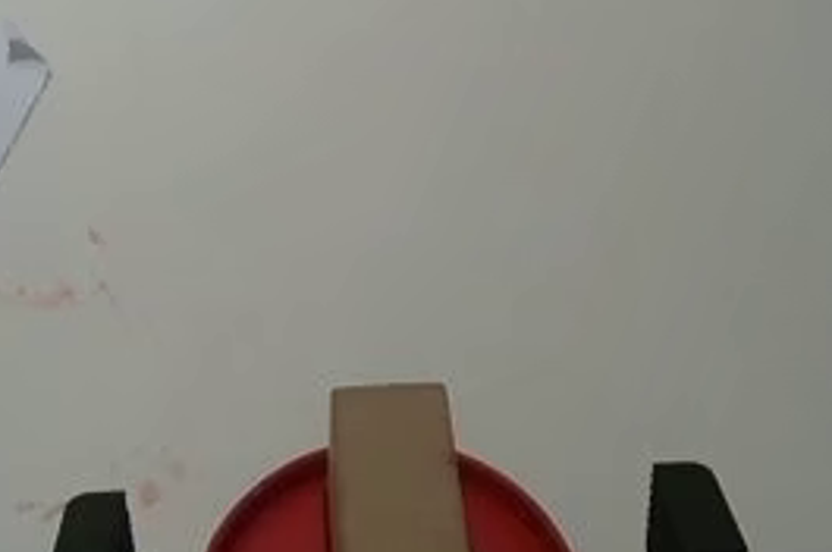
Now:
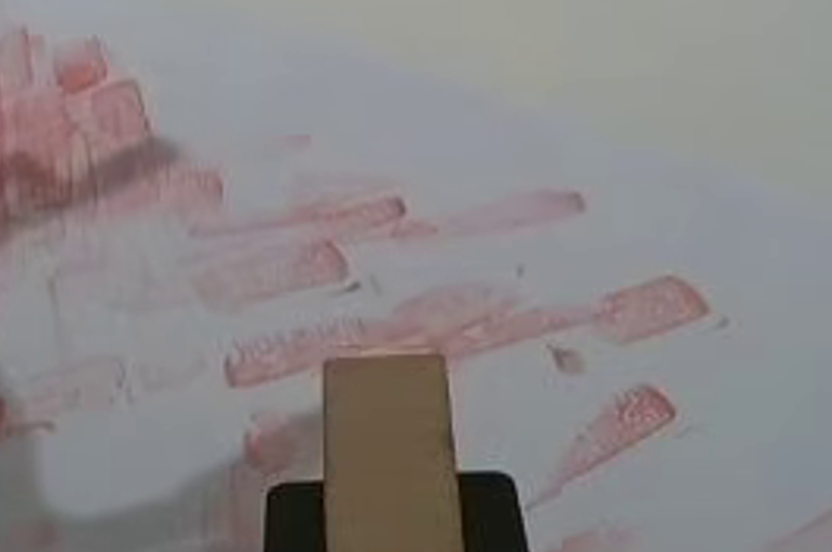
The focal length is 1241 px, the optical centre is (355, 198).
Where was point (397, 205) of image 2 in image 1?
out of view
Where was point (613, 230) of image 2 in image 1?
out of view
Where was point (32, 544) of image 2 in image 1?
out of view
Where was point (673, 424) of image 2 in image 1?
out of view
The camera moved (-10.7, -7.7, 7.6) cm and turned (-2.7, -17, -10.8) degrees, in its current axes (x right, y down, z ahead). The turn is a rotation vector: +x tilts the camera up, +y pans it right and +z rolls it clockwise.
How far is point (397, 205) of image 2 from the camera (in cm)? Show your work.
Match in image 1: out of view, so can't triangulate
Estimated depth ≈ 27.2 cm
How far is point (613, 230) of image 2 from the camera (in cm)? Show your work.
Match in image 1: out of view, so can't triangulate
Estimated depth ≈ 26.4 cm
